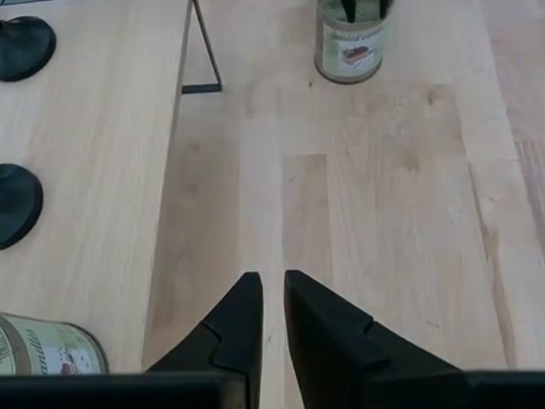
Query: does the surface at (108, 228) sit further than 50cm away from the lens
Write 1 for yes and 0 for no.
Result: 0
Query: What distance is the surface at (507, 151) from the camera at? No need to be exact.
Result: 44cm
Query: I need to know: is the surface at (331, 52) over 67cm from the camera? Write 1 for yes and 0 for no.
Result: 0
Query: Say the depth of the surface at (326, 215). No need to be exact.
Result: 42cm
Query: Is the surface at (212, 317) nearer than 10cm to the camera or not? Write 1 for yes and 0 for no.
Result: 1
